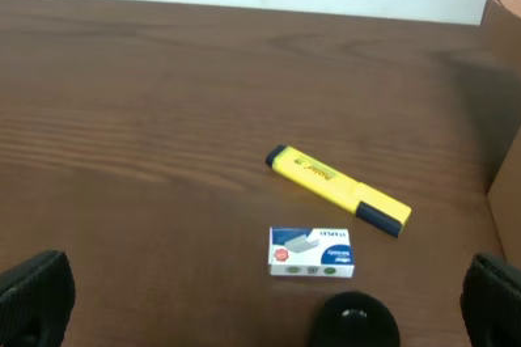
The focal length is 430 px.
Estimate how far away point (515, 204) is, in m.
0.282
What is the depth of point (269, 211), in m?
0.314
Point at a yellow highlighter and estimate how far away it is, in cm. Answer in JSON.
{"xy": [354, 195], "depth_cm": 31.0}
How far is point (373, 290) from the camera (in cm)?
26.6
